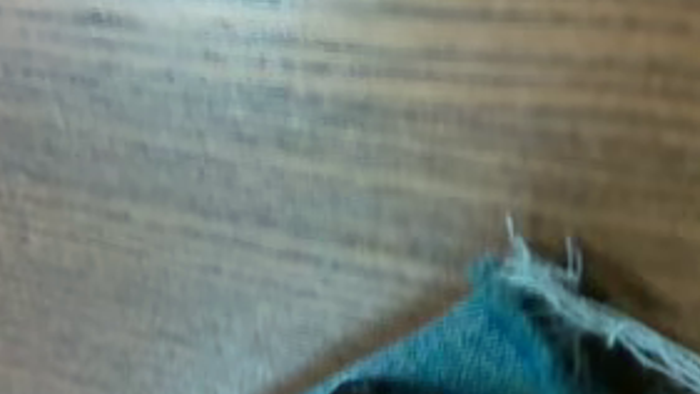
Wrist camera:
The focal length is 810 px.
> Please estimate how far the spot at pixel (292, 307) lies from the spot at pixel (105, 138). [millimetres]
About 36 mm
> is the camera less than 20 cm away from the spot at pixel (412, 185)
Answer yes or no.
Yes
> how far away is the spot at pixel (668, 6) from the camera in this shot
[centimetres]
About 8.4 cm
